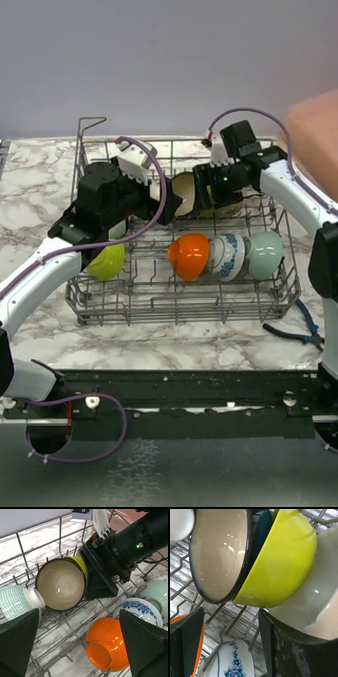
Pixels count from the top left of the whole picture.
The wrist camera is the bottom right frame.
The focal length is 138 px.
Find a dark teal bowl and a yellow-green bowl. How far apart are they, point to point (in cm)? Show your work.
Dark teal bowl: pixel (261, 535), depth ≈ 9.7 cm
Yellow-green bowl: pixel (280, 565), depth ≈ 10.0 cm
Gap in the image plane ≈ 2.5 cm
Depth gap = 10.0 − 9.7 = 0.3 cm
Distance = √(gap in the image plane² + depth gap²) = √(2.5² + 0.3²) = 2.5 cm
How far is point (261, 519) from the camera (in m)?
0.097
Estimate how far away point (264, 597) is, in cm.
11.5
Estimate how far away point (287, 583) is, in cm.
10.7
